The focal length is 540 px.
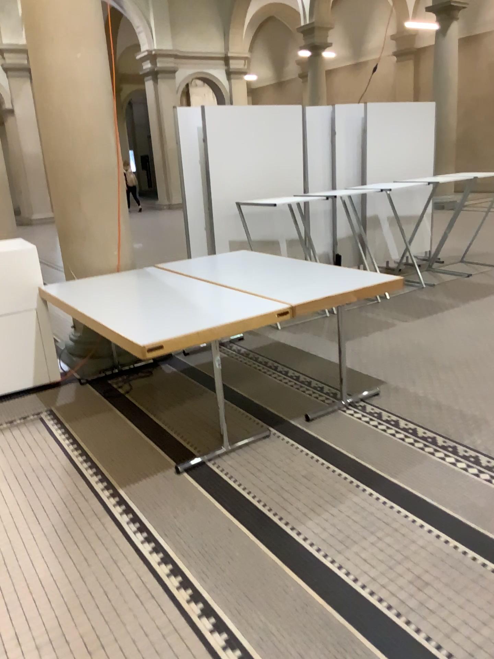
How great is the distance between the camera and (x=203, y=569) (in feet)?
6.68

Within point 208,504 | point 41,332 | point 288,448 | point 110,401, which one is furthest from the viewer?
point 41,332

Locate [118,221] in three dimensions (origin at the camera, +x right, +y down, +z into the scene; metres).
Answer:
(-0.93, -0.74, 3.96)

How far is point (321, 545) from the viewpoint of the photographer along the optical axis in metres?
2.12

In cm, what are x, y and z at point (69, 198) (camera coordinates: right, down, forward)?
(-126, -89, 388)

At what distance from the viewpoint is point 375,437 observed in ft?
9.52

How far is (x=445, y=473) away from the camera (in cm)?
253

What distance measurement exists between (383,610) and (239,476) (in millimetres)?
991

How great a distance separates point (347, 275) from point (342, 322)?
137 cm

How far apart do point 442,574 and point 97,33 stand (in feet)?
12.1

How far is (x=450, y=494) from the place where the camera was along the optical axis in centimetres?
238

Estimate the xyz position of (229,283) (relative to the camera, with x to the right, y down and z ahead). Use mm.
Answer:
(-104, -240, 3324)

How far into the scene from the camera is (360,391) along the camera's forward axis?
346 centimetres

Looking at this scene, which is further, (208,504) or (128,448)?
(128,448)

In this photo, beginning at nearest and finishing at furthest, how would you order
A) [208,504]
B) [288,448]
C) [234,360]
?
[208,504] → [288,448] → [234,360]

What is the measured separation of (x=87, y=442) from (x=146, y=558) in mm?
1083

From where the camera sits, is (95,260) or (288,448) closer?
(288,448)

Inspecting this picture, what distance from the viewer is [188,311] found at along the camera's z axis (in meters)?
2.79

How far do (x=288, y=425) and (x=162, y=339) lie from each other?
1.03 m

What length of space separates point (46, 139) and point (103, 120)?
41 centimetres

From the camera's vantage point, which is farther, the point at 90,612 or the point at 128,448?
the point at 128,448

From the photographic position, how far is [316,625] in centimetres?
176

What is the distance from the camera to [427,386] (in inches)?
137
